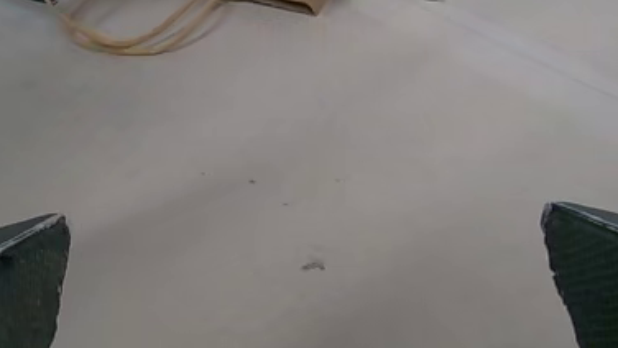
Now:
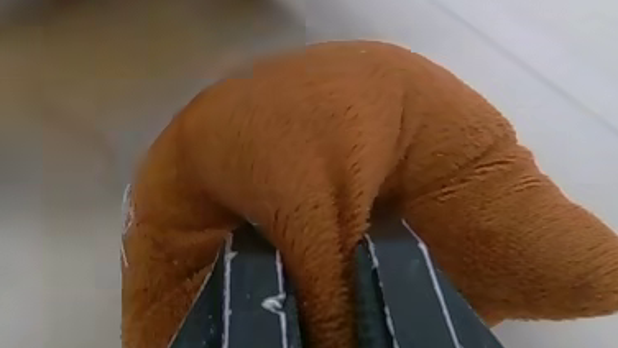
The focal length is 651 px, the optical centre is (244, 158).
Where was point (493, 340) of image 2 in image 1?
on the gripper
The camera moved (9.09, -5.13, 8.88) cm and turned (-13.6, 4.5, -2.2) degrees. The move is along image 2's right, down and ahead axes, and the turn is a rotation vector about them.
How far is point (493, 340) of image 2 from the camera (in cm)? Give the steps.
Same point in image 1: it moves with the camera, so can't triangulate
Depth ~ 6.7 cm
